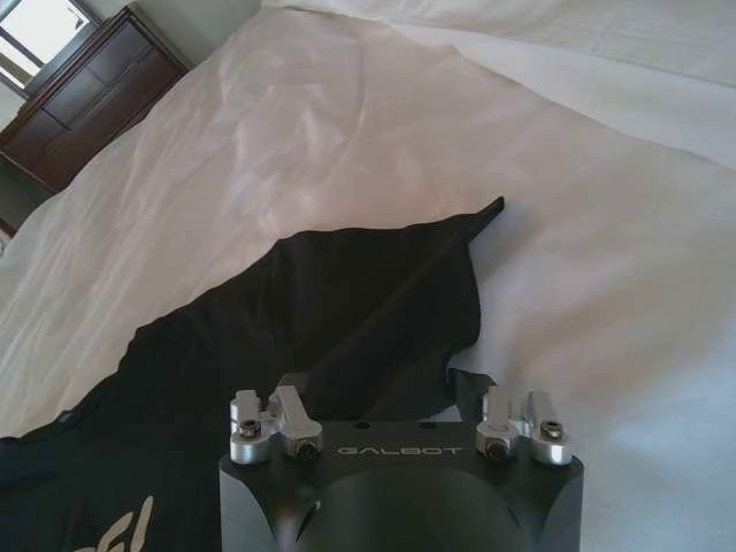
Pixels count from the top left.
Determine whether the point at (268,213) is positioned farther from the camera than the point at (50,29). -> no
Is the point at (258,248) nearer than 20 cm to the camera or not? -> no
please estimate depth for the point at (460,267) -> 25.4 cm
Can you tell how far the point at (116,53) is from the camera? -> 248.3 cm
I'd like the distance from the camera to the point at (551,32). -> 26.3 cm
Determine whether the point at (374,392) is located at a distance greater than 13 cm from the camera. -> yes
